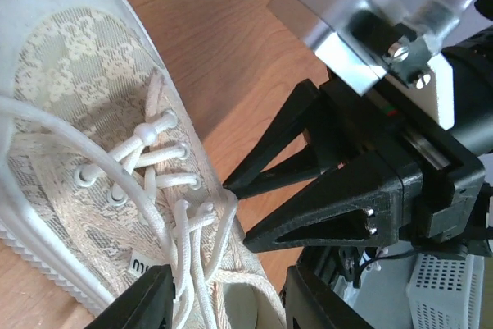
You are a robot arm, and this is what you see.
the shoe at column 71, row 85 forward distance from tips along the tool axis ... 60 millimetres
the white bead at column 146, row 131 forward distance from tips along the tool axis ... 55 millimetres
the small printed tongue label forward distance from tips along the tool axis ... 33 millimetres
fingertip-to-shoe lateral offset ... Left by 65 millimetres
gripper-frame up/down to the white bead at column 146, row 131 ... Up by 30 millimetres
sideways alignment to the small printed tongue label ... Left by 37 millimetres
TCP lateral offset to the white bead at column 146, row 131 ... Left by 35 millimetres
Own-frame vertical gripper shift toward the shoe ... Up
